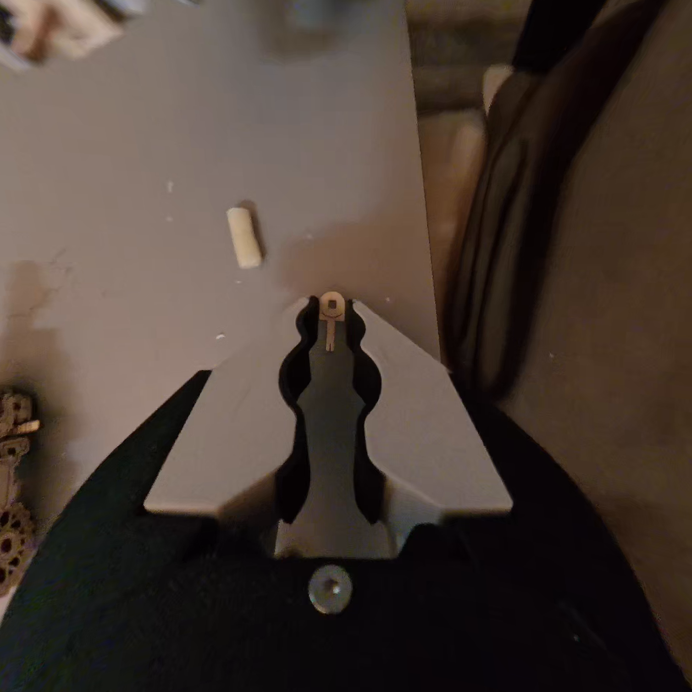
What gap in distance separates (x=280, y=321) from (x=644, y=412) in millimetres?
145

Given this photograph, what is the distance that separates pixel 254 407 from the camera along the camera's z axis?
8.4 cm

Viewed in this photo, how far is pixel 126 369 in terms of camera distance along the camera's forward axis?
153mm

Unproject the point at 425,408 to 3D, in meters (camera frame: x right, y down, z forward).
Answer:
(0.018, 0.014, 0.085)

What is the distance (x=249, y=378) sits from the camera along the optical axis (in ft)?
0.303

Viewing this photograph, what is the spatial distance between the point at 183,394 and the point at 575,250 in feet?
0.516

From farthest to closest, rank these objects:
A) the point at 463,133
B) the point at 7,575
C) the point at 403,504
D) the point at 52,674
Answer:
the point at 463,133 → the point at 7,575 → the point at 403,504 → the point at 52,674

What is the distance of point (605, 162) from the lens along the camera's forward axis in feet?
0.487

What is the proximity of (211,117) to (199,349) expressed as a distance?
10.8 cm

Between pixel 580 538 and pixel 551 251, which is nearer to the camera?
pixel 580 538

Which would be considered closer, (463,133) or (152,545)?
(152,545)

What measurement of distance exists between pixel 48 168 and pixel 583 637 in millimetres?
226

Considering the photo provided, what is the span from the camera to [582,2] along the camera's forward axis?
0.747 feet

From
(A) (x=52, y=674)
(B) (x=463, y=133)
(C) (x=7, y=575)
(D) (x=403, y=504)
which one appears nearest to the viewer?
(A) (x=52, y=674)

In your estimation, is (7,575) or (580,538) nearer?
(580,538)

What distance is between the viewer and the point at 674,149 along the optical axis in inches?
5.40

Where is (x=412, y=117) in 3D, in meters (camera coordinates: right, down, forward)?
(0.032, -0.111, 0.178)

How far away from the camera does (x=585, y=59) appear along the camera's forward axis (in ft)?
0.594

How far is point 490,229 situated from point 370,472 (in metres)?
0.149

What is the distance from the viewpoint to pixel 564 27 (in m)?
0.245

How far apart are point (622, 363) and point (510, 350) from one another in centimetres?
4.1

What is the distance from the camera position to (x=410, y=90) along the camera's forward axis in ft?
0.588

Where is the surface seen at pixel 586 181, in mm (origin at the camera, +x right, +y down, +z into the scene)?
(97, -67, 151)
